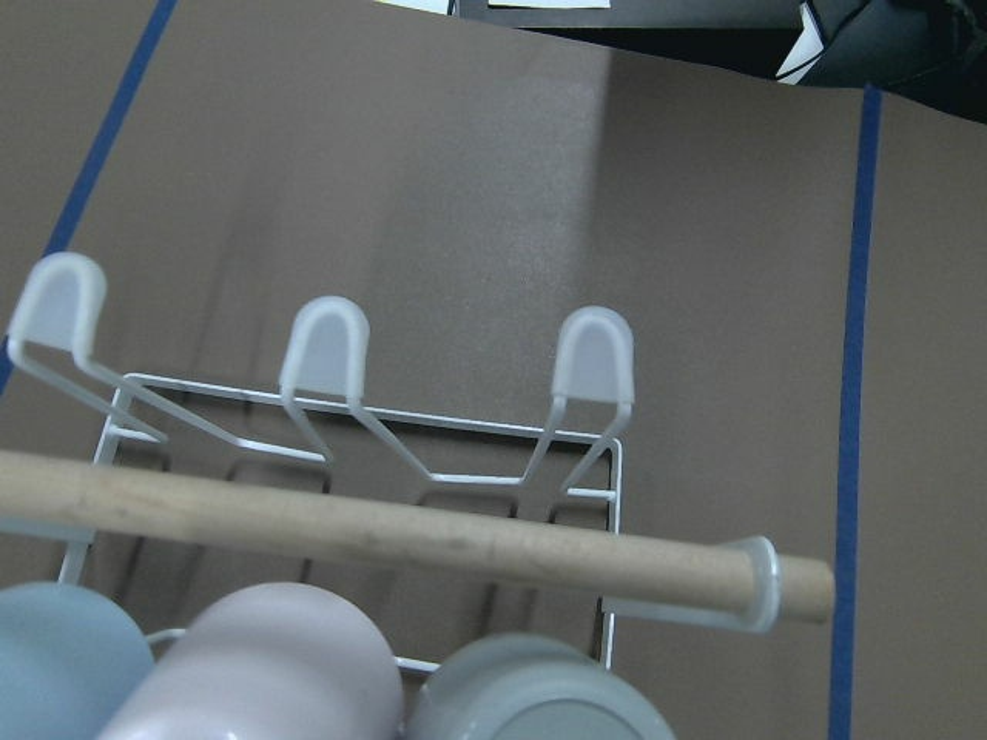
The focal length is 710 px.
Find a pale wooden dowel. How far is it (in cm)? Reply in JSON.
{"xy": [111, 500], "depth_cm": 14.7}
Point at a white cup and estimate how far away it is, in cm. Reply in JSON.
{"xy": [282, 662], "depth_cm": 17.6}
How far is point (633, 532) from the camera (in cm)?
32.5
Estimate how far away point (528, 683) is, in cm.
17.0
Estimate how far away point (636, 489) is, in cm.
33.2
